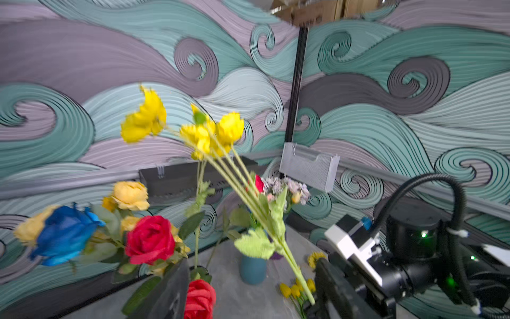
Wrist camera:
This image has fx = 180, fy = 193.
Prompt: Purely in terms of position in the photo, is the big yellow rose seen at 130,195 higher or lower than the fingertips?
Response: higher

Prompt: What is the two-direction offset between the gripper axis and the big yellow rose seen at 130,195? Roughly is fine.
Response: 21 centimetres left and 10 centimetres down

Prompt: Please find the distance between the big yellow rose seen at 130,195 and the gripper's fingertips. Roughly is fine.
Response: approx. 30 centimetres

